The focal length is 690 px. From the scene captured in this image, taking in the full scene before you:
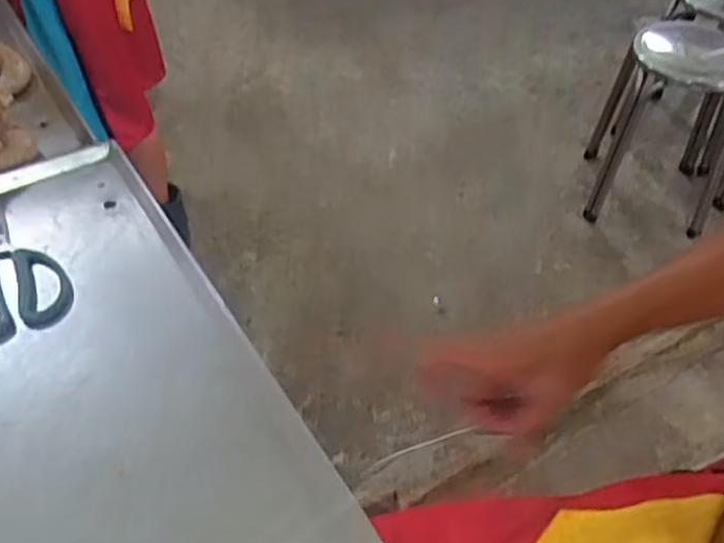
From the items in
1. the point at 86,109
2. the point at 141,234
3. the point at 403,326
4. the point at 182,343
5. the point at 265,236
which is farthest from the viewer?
the point at 265,236

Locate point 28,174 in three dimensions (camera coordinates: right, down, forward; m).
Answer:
(-0.368, -0.107, 0.779)

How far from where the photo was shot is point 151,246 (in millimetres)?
717

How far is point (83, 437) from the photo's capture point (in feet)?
1.932

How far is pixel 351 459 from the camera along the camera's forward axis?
1.420m

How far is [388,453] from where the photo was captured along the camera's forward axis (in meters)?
1.427

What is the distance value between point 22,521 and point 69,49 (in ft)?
3.159

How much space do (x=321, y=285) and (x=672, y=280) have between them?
131.3 cm

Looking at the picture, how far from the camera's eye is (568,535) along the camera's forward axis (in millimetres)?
478

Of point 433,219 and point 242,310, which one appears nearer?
point 242,310

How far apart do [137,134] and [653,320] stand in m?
1.273

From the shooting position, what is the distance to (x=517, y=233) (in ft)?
6.174

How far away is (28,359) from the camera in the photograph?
0.628 metres

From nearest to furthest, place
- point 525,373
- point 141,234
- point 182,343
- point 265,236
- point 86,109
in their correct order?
point 525,373 < point 182,343 < point 141,234 < point 86,109 < point 265,236

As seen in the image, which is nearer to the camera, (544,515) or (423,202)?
(544,515)

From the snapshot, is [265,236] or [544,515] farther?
[265,236]

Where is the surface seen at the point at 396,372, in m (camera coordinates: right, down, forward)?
(0.081, 0.230, 1.576)

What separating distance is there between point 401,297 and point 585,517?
1265 millimetres

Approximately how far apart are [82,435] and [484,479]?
0.992 m

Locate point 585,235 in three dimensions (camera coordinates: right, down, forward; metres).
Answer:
(0.601, -0.097, 1.817)

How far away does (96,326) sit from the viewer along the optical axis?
643 millimetres

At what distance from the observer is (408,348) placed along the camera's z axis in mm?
1629

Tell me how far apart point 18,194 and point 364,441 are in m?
0.901
